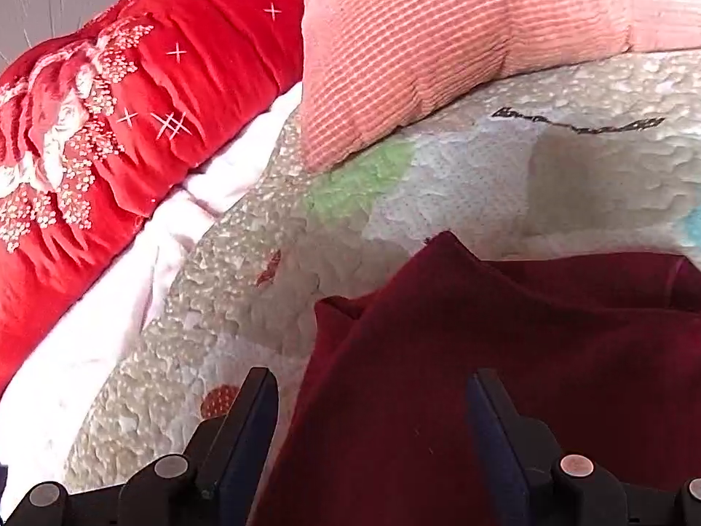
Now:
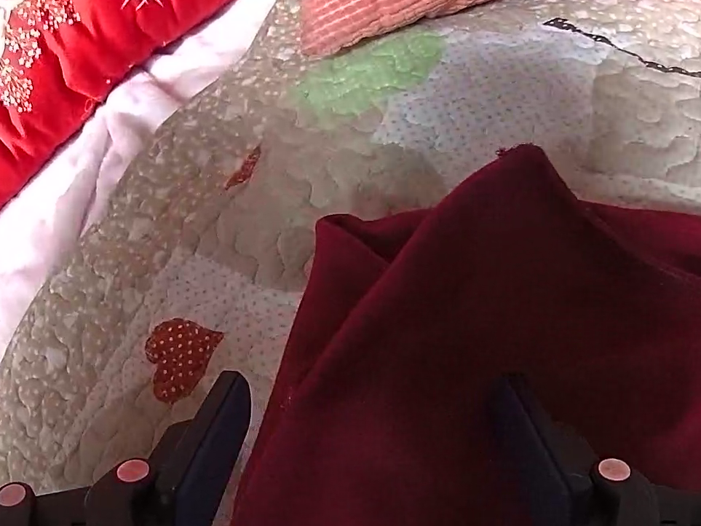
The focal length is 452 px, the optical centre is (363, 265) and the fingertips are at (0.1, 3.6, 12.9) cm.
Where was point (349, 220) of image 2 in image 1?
[337, 299]
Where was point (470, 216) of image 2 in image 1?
[411, 287]
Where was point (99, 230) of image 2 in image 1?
[158, 323]
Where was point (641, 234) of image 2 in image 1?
[552, 280]
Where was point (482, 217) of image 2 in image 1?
[416, 288]
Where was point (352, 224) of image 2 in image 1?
[340, 302]
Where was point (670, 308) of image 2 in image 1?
[581, 335]
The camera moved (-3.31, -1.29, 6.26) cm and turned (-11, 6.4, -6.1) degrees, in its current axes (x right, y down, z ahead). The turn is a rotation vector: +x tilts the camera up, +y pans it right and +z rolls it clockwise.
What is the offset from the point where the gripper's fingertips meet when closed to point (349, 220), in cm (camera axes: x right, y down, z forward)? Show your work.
Same point in image 1: (337, 299)
Lens distortion: small
With the camera's turn undone = (337, 299) rotated by (11, -6.4, 6.1) degrees = (287, 206)
Shift in x = 287 − 349 = -62 px
Pixels from centre = 287 − 363 = -76 px
Depth = (focal length × move right − pixels from centre × move ahead) ÷ shift = (452 × (-3.31) − (-76) × 6.26) ÷ (-62) = (-1496.12 − (-475.76)) ÷ (-62) = -1020.36 ÷ (-62) = 16.5 cm
Right of the camera = (x − centre x) × depth ÷ focal length = (349 − 363) × 16.5 ÷ 452 = -0.5 cm
Down from the camera = (y − centre y) × depth ÷ focal length = (220 − 265) × 16.5 ÷ 452 = -1.6 cm
From the fingertips = (right, down, depth) − fingertips = (-0.5, -1.6, 16.5) − (0.1, 3.6, 12.9) = (-0.6, -5.2, 3.6) cm
Between the fingers? no
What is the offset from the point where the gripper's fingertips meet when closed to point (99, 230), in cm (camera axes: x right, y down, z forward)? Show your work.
Same point in image 1: (158, 323)
Lens distortion: too large to triangulate
Estimated depth ≈ 25.1 cm
Right of the camera ≈ -16.8 cm
Down from the camera ≈ -2.2 cm
From the fingertips = (right, down, depth) − fingertips = (-16.8, -2.2, 25.1) − (0.1, 3.6, 12.9) = (-16.9, -5.8, 12.2) cm
Between the fingers? no
